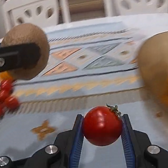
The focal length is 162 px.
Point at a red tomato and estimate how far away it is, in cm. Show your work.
Location: (101, 126)
Opposite edges: (82, 126), (122, 126)
Span in the image = 122 - 82 = 40 px
Physical span ~ 2.8 cm
Distance from the camera = focal length * physical span / span in the image = 162 * 2.8 / 40 = 11.3 cm
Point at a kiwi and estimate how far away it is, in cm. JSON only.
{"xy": [26, 34], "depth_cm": 12.6}
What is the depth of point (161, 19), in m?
0.575
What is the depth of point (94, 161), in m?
0.195
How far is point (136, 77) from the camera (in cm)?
30.9
